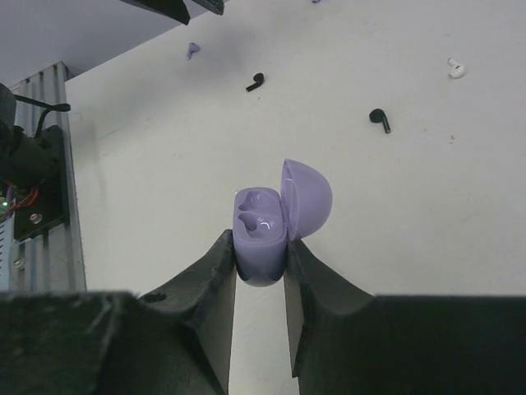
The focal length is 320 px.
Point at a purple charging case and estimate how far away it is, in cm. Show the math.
Position in the image: (267, 220)
Edge pixels: (237, 262), (312, 169)
Size in pixels = √((312 - 237)² + (262 - 169)²) = 119 px
Physical size ≈ 4.8 cm
Distance = focal length × physical size / size in pixels = 320 × 4.8 / 119 = 12.9 cm
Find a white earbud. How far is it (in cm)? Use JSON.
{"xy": [459, 70], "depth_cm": 36.6}
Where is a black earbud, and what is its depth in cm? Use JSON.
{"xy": [376, 115], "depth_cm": 35.5}
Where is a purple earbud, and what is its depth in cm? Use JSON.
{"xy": [194, 48], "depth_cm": 52.7}
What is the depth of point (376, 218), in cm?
30.0
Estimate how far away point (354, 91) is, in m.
0.393
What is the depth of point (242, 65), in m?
0.477
